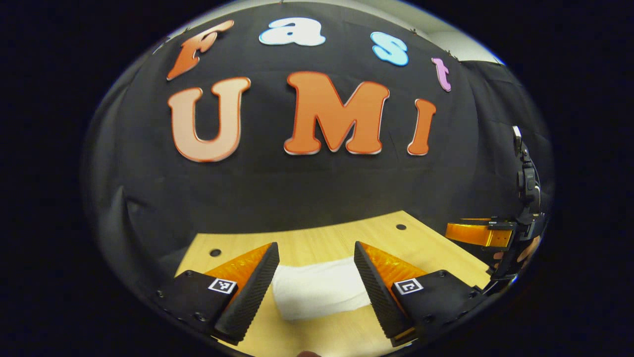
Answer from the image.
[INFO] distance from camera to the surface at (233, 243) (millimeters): 574
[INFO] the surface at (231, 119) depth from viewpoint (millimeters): 398
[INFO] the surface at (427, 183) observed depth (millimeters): 689
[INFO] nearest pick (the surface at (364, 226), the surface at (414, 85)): surface at (414, 85)
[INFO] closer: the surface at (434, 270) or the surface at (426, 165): surface at (434, 270)
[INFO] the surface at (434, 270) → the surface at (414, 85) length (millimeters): 744
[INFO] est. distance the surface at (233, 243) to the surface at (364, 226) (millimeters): 605
